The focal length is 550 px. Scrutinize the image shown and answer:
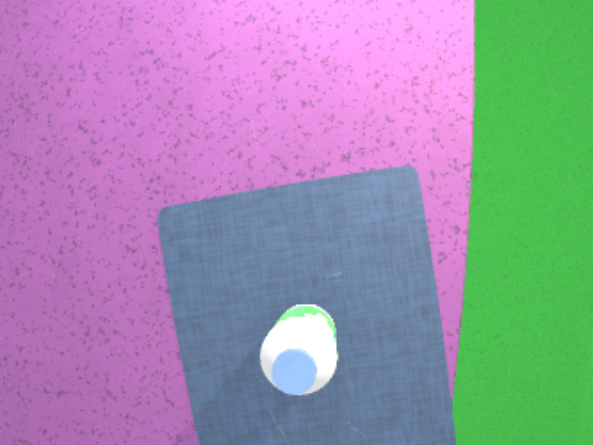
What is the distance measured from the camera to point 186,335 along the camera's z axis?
0.54 metres

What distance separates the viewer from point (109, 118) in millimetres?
554

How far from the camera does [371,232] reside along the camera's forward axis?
0.53 meters

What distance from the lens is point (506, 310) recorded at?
126.0 cm

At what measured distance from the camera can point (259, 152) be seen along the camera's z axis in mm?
541

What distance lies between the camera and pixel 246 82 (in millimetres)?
546

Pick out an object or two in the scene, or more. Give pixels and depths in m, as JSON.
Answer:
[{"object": "bottle", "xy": [296, 362], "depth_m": 0.351}]

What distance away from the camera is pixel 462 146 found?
0.53 meters

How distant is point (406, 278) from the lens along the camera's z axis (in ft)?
1.72
